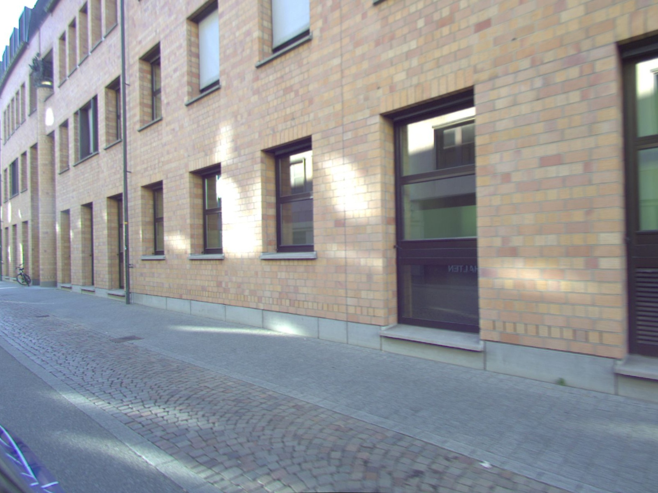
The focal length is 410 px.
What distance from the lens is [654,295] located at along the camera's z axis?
4081 millimetres

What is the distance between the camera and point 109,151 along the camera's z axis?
1431cm

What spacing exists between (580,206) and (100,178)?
15230mm

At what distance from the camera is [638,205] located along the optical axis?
418cm

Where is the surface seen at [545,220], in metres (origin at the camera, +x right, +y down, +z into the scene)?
(2.39, -0.28, 4.46)

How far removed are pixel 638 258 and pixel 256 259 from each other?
20.5ft

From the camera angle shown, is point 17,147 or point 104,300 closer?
point 104,300

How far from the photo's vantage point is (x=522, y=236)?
4.67 meters

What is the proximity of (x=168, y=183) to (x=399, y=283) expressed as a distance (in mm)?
7452

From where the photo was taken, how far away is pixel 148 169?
1192cm

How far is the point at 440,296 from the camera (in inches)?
242

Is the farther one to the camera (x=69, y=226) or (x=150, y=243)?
(x=69, y=226)

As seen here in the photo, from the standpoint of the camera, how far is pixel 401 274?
6276 mm

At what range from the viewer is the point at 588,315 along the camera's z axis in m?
4.17

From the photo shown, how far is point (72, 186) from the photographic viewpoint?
1722 cm

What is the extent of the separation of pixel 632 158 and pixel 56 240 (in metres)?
21.6

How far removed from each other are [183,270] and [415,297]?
21.0 ft

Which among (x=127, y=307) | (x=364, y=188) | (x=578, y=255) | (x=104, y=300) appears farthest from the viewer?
(x=104, y=300)

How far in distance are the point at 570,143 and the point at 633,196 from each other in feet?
2.72

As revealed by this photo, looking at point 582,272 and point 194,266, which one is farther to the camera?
point 194,266

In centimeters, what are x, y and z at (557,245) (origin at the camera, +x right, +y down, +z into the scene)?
(250, -1, 440)

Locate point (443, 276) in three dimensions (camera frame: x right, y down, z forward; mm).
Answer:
(1733, 437, 6157)

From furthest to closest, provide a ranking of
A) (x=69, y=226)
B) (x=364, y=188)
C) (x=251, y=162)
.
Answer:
(x=69, y=226) → (x=251, y=162) → (x=364, y=188)
